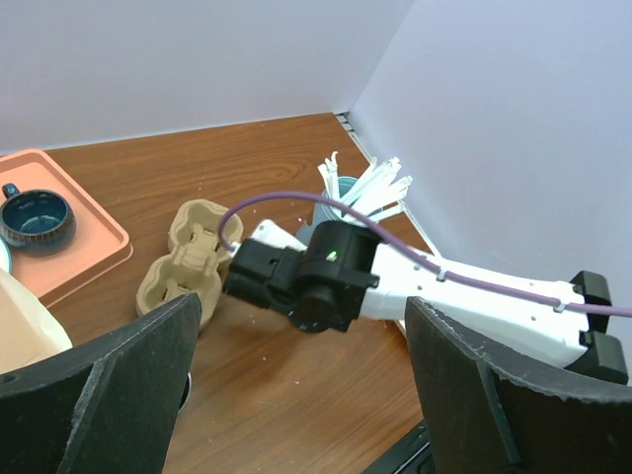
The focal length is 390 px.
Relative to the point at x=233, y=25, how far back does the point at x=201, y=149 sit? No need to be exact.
about 13 cm
